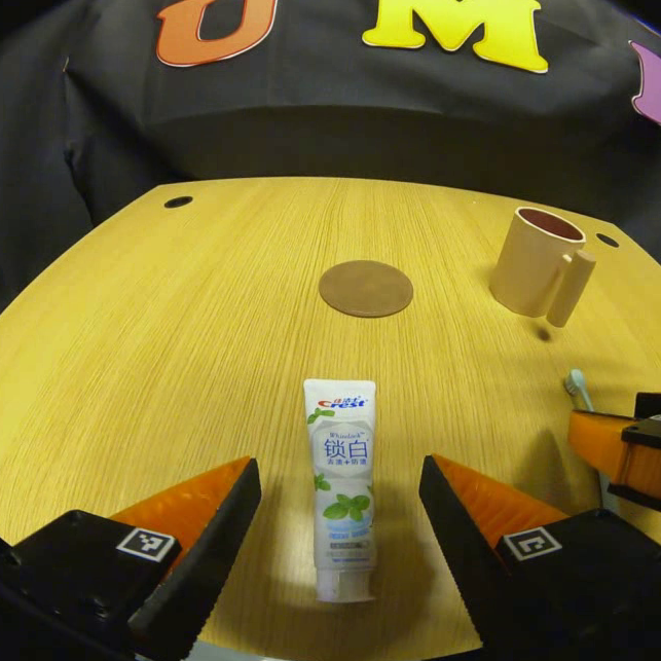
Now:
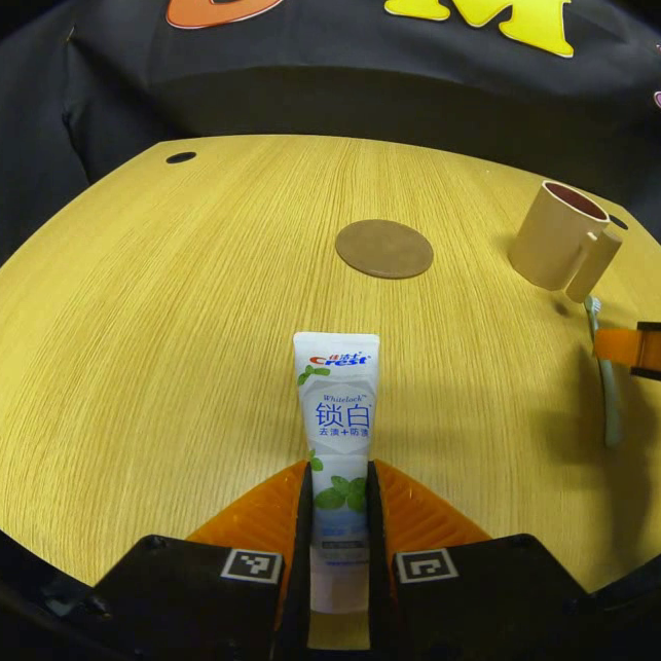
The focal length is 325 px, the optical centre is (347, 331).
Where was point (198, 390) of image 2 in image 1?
[189, 423]
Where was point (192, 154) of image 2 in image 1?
[189, 199]
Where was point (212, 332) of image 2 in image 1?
[202, 371]
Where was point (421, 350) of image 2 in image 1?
[397, 383]
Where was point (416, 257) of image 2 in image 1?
[396, 295]
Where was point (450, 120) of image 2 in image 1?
[434, 153]
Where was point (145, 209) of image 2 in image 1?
[144, 253]
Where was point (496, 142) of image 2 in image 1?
[480, 171]
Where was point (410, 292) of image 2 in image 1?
[389, 329]
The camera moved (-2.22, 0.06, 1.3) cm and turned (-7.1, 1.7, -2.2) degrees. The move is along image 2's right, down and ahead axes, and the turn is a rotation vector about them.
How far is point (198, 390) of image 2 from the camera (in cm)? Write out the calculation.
In image 1: (189, 423)
Lens distortion: too large to triangulate
Depth by eye ≈ 17.7 cm
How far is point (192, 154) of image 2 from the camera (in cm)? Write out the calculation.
In image 1: (189, 199)
Lens distortion: too large to triangulate
Depth by eye ≈ 40.9 cm
